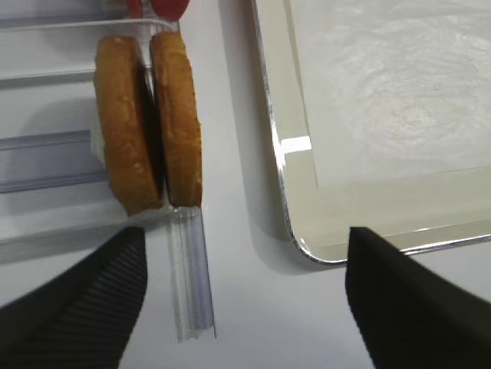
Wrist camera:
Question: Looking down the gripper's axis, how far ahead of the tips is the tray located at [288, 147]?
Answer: Around 159 mm

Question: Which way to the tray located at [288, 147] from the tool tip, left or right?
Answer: Right

